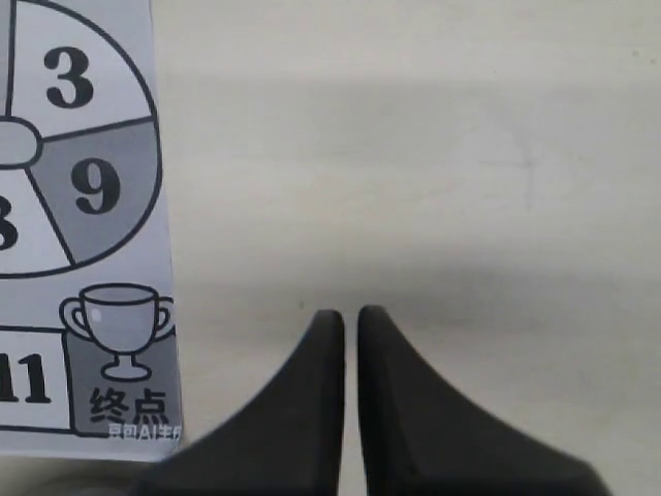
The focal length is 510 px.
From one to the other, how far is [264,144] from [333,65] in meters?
0.04

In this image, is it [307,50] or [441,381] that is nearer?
[441,381]

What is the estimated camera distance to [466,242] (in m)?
0.20

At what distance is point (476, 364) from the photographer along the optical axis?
205mm

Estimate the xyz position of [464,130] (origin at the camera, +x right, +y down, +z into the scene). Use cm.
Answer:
(5.0, -3.6, 18.9)

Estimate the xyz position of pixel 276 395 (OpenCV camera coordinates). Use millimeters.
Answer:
(-8, 26, 79)

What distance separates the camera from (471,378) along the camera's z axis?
20.6 cm

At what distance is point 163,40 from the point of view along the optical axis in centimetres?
19.2

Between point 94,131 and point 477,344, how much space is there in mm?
173

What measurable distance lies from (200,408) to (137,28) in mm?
155

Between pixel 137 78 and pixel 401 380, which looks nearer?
pixel 401 380

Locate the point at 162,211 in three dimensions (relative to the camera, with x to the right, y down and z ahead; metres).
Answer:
(-0.067, -0.006, 0.204)

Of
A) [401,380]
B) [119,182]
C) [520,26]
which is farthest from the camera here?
[119,182]

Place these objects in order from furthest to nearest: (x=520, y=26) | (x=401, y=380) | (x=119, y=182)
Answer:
(x=119, y=182) → (x=520, y=26) → (x=401, y=380)

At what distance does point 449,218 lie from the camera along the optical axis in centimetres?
19.5

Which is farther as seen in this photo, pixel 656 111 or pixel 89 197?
pixel 89 197

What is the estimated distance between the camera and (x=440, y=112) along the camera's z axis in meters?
0.19

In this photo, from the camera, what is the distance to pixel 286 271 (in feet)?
0.67

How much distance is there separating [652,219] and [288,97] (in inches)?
5.59

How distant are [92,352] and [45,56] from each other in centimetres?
12.1

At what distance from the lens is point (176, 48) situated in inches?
7.58

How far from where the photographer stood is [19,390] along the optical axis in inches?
8.79

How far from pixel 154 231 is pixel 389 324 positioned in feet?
0.43
